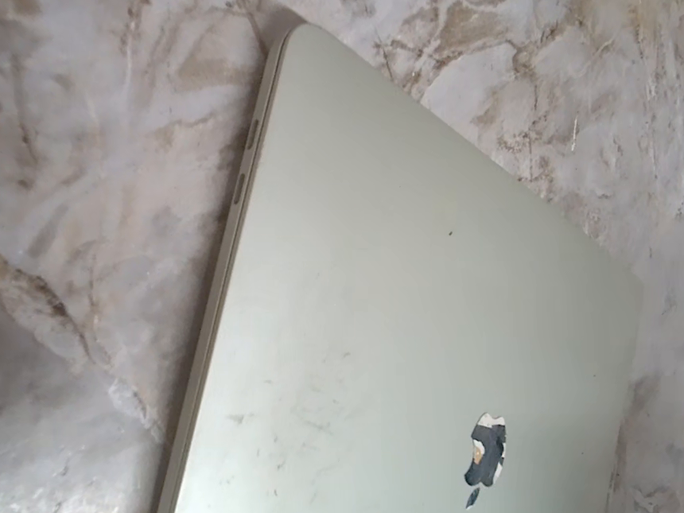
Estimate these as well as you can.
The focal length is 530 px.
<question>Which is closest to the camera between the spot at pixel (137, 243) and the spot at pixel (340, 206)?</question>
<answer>the spot at pixel (137, 243)</answer>
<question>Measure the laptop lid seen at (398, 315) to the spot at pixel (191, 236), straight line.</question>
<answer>8.6 cm</answer>
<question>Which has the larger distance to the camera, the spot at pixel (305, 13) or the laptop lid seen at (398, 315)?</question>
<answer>the laptop lid seen at (398, 315)</answer>
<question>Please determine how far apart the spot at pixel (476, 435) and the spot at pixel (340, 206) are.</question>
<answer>12.4 cm</answer>
